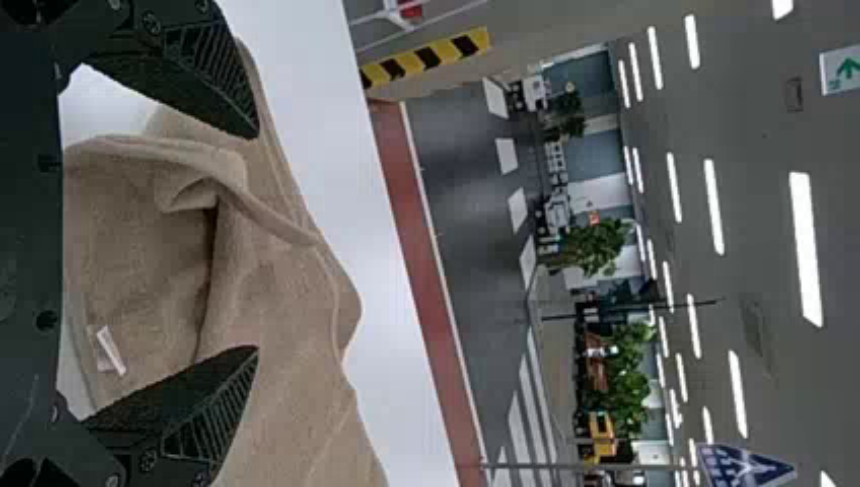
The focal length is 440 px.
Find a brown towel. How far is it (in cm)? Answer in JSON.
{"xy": [203, 270], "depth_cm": 32.4}
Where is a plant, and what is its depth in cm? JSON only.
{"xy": [593, 246], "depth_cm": 840.1}
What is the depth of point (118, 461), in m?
0.12
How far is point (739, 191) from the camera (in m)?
4.85
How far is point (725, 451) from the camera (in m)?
2.91
